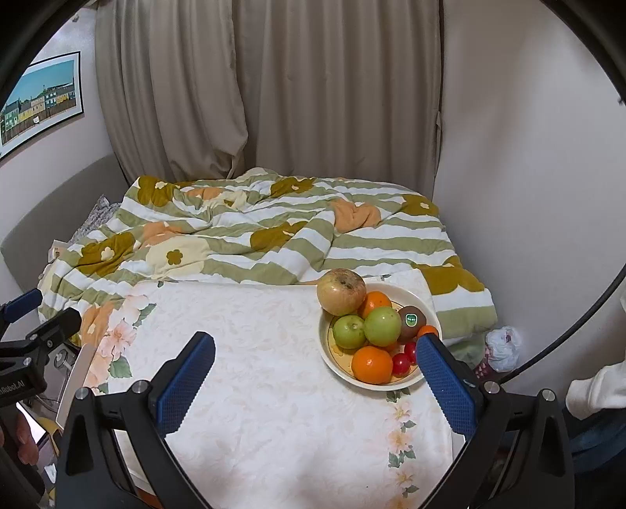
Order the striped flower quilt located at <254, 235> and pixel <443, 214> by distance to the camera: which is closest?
the striped flower quilt located at <254, 235>

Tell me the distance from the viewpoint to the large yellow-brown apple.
330 mm

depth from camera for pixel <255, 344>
368 mm

